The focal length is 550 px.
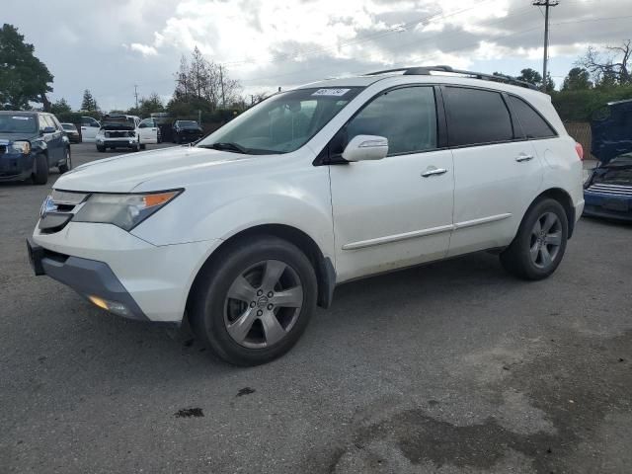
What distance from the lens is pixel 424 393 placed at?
3061mm

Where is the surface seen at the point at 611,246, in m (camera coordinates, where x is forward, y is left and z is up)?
(6.65, -3.61, -0.11)

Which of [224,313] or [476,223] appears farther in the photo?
[476,223]

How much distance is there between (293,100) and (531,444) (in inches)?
116

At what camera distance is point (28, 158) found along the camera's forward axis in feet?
37.6

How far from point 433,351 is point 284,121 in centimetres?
198

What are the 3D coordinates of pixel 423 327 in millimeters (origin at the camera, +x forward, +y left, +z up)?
(4031, -792, -668)

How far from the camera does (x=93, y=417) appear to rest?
283cm

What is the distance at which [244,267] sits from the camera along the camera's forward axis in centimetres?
320

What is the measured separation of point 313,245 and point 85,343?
1697 mm

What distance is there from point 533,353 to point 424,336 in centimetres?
72

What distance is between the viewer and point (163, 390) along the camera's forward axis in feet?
10.2

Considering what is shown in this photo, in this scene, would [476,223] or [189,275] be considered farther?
[476,223]

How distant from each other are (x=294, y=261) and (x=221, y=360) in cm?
77

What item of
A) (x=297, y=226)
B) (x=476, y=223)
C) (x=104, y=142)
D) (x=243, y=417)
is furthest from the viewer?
(x=104, y=142)

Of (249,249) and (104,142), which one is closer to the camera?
(249,249)

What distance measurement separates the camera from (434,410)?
2881 mm

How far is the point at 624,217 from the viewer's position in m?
7.86

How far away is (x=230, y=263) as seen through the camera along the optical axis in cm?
313

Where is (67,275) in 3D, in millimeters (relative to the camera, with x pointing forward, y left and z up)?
(3160, 1440, -220)

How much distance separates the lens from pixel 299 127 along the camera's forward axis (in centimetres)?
391

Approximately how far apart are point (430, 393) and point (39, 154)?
1134 cm

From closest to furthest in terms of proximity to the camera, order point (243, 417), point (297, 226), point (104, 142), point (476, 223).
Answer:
point (243, 417) → point (297, 226) → point (476, 223) → point (104, 142)
